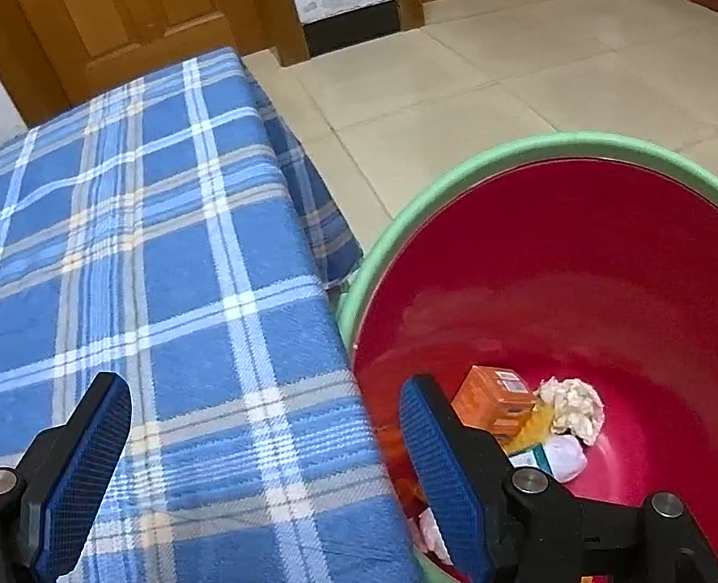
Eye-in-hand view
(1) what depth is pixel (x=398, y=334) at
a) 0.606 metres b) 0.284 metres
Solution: b
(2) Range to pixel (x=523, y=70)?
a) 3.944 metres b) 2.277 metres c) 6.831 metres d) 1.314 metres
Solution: d
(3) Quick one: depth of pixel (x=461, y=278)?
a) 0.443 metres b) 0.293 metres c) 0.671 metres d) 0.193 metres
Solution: b
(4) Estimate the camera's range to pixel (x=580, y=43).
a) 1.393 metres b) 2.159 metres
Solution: a
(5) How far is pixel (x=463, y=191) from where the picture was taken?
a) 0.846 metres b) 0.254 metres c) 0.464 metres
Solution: b
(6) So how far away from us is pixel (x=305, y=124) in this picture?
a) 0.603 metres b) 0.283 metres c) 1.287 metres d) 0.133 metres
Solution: c
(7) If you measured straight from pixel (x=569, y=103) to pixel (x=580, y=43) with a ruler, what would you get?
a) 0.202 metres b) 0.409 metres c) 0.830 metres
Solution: b
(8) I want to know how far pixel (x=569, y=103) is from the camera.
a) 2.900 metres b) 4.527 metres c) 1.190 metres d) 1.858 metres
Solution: c
